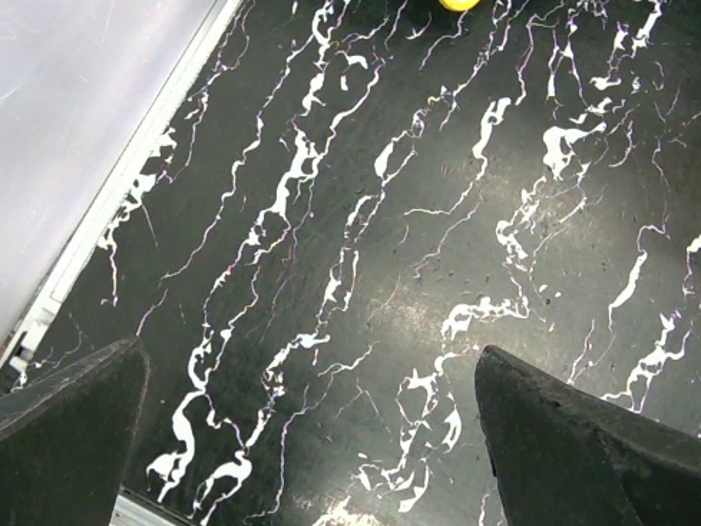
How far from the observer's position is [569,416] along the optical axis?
97 millimetres

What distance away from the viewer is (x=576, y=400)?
0.342ft

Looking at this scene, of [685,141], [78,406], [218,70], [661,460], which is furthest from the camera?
[685,141]

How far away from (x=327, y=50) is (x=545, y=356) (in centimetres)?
27.0

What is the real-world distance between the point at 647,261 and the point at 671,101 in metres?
0.125

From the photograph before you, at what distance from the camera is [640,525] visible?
0.247 feet

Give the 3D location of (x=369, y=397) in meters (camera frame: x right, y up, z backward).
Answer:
(0.013, -0.093, -0.385)

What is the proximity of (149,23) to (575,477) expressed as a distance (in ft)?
1.252

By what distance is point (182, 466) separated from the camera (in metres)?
0.366

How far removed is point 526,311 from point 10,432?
36.8 cm

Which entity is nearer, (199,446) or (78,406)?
(78,406)

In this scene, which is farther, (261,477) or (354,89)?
(354,89)

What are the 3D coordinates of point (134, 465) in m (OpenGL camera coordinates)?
(-0.145, -0.136, -0.363)

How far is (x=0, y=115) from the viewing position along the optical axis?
0.282m

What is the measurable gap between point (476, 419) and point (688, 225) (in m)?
0.213

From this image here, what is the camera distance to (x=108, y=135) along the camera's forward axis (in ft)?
1.267

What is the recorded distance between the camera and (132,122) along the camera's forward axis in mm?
396

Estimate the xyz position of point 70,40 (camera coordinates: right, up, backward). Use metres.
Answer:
(-0.156, 0.124, -0.306)

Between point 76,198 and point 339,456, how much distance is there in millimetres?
257

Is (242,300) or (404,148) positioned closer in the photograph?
(242,300)

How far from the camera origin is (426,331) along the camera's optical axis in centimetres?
39.5

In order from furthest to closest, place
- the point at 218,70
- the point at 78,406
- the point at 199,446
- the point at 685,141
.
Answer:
1. the point at 685,141
2. the point at 218,70
3. the point at 199,446
4. the point at 78,406

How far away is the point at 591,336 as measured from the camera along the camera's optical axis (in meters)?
0.407
